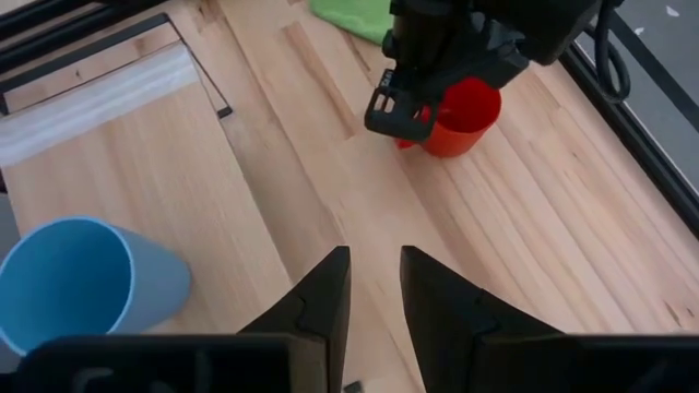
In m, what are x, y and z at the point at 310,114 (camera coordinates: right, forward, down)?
(-0.053, 0.495, -0.118)

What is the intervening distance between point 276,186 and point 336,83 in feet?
0.56

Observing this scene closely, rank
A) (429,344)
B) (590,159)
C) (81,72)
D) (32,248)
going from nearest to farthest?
(429,344) < (32,248) < (590,159) < (81,72)

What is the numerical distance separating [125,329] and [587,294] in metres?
0.48

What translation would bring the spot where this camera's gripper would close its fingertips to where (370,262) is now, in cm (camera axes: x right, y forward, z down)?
(1.7, 33.2, 6.1)

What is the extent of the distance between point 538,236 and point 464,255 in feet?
0.33

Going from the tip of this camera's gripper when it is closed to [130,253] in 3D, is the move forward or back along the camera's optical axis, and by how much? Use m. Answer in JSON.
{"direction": "forward", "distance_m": 0.091}

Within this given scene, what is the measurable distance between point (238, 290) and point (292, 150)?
0.24m

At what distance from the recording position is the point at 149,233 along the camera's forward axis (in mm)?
308

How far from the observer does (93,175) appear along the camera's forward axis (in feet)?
1.05

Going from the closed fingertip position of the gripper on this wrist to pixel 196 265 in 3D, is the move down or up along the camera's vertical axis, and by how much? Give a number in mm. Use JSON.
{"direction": "down", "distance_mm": 39}

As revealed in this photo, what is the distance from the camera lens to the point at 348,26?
0.52 metres

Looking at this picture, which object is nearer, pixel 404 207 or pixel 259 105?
pixel 404 207

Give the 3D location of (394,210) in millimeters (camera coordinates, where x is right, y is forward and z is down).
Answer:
(59, 457, 15)

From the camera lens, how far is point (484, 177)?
0.47m

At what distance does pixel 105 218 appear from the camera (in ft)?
1.02

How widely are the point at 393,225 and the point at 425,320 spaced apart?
1.212ft

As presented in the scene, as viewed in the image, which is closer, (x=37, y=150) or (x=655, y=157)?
(x=37, y=150)

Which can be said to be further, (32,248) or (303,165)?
(303,165)

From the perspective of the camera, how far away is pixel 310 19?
0.54 metres

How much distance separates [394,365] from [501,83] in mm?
322

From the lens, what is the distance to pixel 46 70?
51.9 cm

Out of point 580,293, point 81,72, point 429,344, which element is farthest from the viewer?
point 81,72

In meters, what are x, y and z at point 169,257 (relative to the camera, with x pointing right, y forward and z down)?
(-0.137, 0.270, 0.045)

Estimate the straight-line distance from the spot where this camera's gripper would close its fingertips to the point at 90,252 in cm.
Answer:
23.2

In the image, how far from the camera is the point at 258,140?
487 millimetres

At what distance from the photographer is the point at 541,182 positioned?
463 mm
